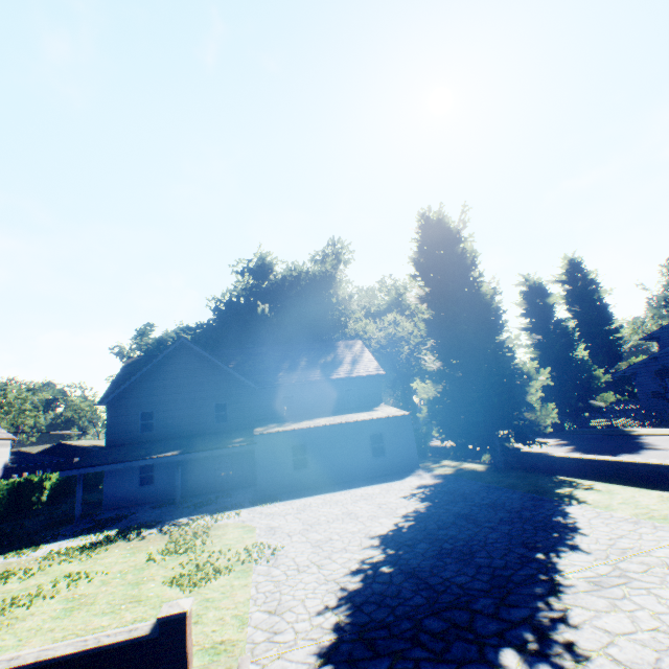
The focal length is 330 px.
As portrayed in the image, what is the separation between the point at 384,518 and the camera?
464 inches

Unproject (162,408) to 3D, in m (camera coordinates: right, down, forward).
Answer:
(-12.42, 5.32, 24.16)

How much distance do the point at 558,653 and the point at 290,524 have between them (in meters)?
9.88

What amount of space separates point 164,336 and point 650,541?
2795 inches

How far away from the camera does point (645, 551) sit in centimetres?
708

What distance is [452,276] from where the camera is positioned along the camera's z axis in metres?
19.4

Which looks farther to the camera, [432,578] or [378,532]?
[378,532]

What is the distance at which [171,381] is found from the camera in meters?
24.8

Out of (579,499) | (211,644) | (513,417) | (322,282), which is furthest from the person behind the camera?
(322,282)

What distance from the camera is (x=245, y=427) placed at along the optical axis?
81.7ft

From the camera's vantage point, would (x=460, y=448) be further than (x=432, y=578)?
Yes

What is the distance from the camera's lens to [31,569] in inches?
448

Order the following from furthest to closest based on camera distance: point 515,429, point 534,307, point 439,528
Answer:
point 534,307, point 515,429, point 439,528

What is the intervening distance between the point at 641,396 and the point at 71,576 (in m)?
39.1

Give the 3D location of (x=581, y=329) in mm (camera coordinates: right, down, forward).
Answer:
(39263, -747, 53125)

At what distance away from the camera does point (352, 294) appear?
39.9 meters

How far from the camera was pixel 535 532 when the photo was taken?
8836 millimetres

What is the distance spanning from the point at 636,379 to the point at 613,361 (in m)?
26.2

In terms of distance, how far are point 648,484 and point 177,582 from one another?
592 inches

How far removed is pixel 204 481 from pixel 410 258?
66.8 ft

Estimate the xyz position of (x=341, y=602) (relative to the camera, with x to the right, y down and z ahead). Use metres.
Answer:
(0.14, 5.35, 6.68)

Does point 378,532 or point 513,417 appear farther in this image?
point 513,417

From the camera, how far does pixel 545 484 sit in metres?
13.5
